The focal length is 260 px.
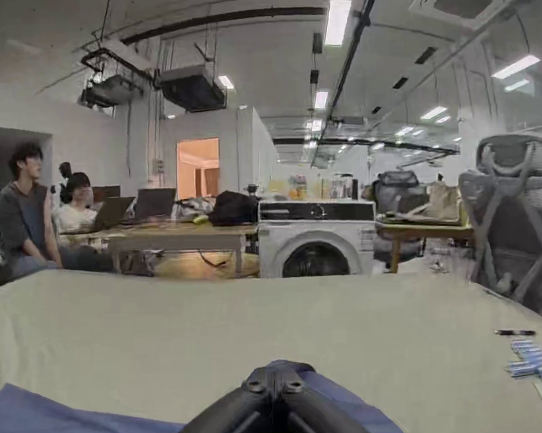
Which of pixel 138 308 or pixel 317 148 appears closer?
pixel 138 308

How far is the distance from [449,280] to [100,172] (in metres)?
6.208

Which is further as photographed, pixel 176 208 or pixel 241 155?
pixel 241 155

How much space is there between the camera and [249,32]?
5656 millimetres

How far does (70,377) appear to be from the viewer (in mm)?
314

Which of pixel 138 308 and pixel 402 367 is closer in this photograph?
pixel 402 367

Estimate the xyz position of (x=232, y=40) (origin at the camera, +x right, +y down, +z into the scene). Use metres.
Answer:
(-0.980, -4.646, 5.957)

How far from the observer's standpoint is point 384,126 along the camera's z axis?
8.290m

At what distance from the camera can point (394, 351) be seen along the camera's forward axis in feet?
1.396

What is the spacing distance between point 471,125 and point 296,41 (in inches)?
192.24

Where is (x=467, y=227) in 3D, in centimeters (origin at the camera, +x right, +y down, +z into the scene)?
(105.5, 2.0, 116.5)

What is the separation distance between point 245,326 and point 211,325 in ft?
0.271

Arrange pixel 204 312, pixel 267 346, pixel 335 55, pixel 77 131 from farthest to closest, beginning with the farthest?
pixel 335 55 > pixel 77 131 > pixel 204 312 > pixel 267 346

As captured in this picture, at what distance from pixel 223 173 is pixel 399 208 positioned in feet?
17.020

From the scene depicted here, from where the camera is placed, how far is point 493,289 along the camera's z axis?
719mm

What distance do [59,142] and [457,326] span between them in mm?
5873

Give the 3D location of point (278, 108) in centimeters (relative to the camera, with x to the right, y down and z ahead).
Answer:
(22.5, -352.8, 816.3)

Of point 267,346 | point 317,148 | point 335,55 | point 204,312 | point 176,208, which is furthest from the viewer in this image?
point 317,148

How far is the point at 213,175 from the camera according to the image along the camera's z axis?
6430mm

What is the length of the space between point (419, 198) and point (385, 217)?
0.413 metres

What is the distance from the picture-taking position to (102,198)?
184.93 inches

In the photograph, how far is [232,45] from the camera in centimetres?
619.1

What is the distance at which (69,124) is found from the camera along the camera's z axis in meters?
4.096
